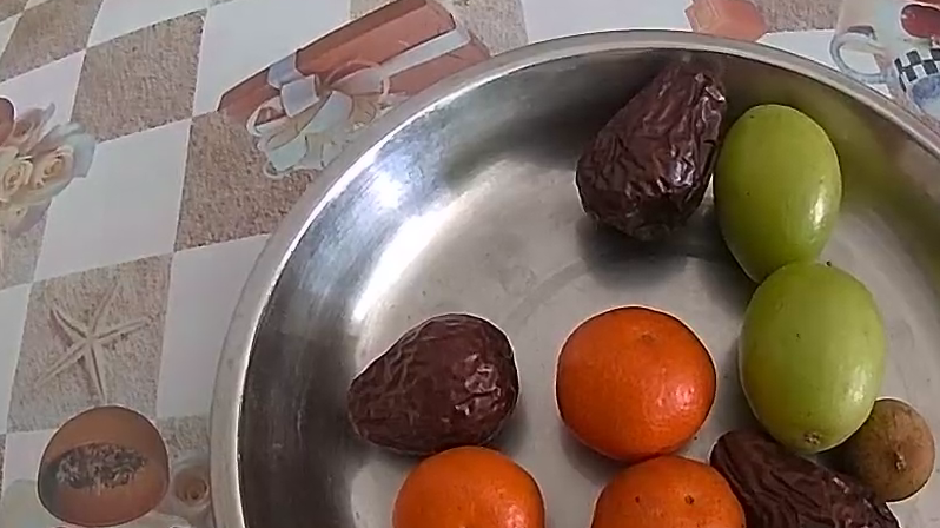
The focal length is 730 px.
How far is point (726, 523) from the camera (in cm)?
15.4
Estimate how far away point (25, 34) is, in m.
0.30
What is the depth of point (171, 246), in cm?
23.7
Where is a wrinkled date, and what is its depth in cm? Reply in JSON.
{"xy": [788, 493], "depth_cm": 15.8}
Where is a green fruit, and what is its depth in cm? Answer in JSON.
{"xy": [814, 328], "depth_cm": 16.1}
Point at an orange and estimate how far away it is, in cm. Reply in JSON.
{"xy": [630, 370], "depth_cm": 16.9}
